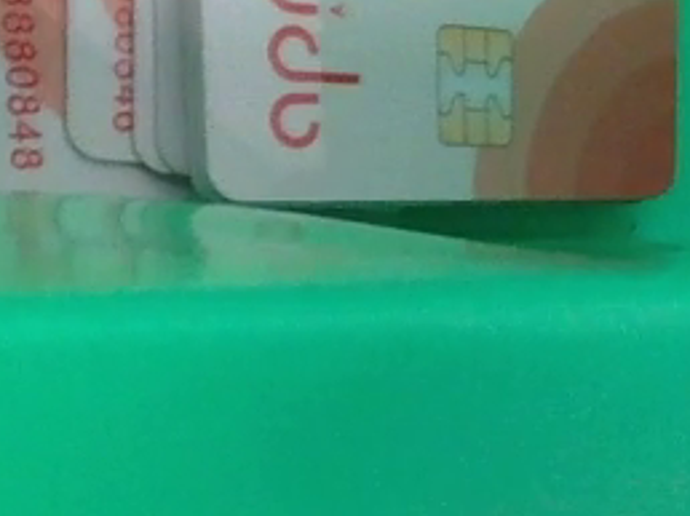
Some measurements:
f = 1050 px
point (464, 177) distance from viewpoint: 0.11 metres.
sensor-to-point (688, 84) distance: 0.12 metres.
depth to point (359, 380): 0.03 metres.
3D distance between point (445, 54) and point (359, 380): 0.08 metres.
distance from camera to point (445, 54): 0.11 metres.
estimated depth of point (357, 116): 0.10 metres.
